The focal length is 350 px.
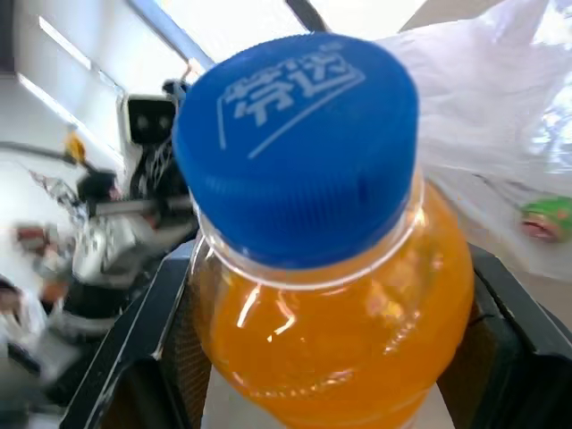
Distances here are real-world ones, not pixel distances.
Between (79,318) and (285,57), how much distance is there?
1.145 ft

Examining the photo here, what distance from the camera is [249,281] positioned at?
6.0 cm

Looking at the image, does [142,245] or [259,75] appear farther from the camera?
[142,245]

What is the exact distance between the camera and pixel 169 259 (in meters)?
0.076

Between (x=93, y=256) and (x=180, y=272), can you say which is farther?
(x=93, y=256)

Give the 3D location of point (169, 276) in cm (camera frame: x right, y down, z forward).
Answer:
(-2.2, 1.2, 7.1)

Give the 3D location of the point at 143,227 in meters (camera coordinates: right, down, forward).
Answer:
(-0.111, 0.010, 0.284)

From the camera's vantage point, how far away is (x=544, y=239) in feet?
0.691

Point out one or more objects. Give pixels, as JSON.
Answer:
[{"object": "blue cap", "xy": [299, 142]}]

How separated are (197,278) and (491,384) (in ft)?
0.184

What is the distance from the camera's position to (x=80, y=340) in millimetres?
330

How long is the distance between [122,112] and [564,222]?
0.993 feet

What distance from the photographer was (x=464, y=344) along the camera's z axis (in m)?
0.068

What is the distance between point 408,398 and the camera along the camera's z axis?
6.5 cm

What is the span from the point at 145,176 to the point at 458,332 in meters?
0.232

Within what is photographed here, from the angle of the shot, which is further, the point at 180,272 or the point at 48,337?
the point at 48,337

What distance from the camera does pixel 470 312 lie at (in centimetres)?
6.6

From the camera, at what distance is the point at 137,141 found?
0.266 metres
